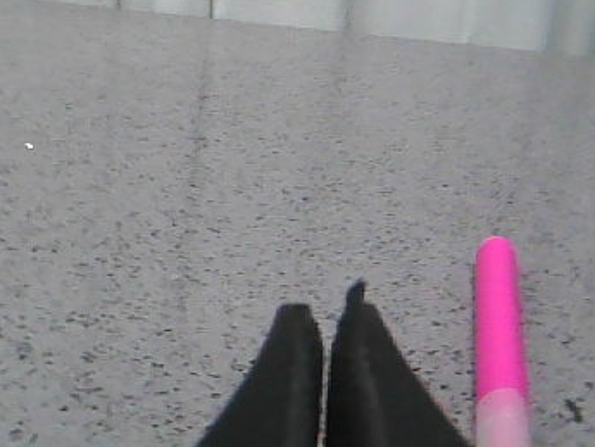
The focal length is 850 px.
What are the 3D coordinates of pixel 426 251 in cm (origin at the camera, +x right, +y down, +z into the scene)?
(5.3, 1.1, 34.9)

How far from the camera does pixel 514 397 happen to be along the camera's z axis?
251 mm

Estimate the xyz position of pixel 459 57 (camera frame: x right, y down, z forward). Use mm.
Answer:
(119, -121, 610)

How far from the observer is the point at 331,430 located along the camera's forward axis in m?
0.10

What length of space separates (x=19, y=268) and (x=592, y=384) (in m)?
0.20

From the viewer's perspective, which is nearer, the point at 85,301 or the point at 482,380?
the point at 482,380

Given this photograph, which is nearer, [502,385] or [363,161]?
[502,385]

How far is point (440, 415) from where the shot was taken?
0.09 metres

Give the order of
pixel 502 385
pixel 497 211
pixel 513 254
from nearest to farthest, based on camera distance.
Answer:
pixel 502 385
pixel 513 254
pixel 497 211

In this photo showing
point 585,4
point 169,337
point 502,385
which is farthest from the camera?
point 585,4

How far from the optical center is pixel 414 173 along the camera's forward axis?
0.42 meters

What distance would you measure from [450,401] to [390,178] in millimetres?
161

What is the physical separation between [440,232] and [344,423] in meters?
0.28

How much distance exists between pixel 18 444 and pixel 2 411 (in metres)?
0.01

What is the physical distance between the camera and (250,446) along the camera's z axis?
8.1cm

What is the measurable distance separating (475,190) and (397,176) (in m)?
0.04

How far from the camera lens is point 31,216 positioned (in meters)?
0.35

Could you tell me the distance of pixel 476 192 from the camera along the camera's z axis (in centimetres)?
40.4

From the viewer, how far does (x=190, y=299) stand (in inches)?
11.93

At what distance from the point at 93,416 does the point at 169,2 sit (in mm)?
452

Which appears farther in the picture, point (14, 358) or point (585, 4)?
point (585, 4)

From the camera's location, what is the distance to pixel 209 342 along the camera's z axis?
28.2 centimetres

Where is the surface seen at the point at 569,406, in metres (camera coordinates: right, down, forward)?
(0.085, 0.056, 0.270)
